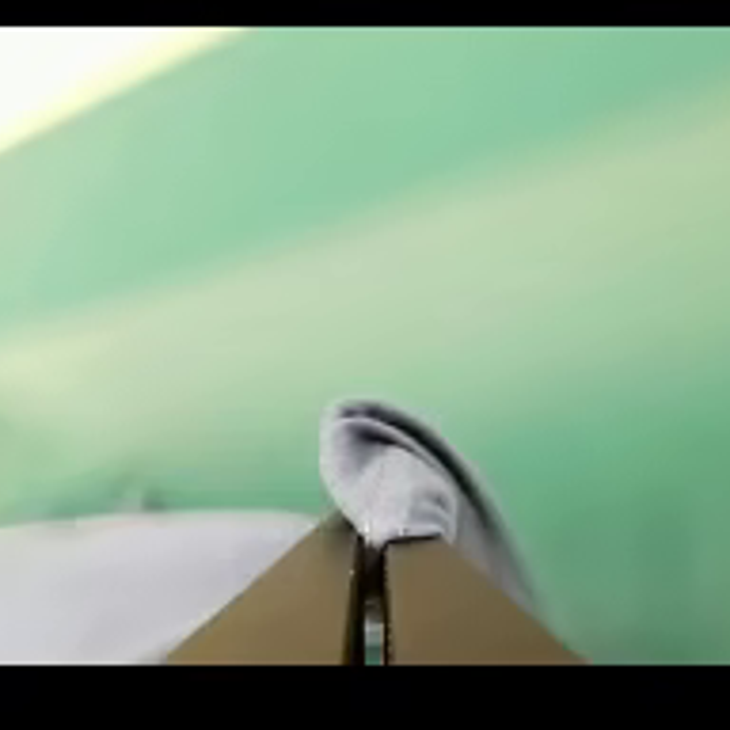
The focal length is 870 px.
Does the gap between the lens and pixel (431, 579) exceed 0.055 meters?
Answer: Yes
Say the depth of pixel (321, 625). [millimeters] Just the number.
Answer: 113
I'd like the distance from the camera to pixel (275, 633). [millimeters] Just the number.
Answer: 109
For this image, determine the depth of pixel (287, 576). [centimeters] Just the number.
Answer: 12.7
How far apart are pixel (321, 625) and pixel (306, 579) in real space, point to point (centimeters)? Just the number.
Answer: 1.4
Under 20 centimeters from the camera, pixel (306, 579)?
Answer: Yes
